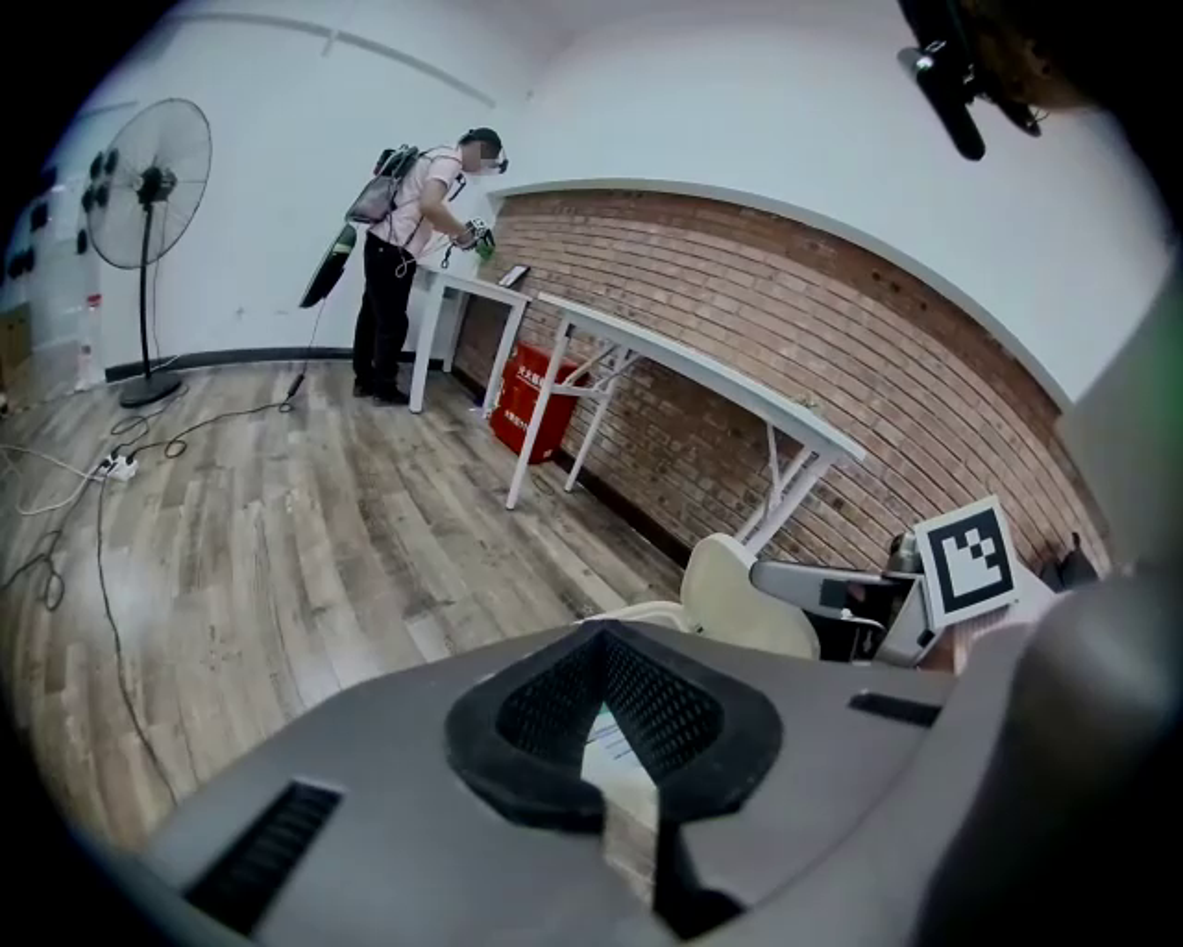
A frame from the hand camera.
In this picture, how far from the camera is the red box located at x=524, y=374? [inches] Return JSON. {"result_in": 50.4}
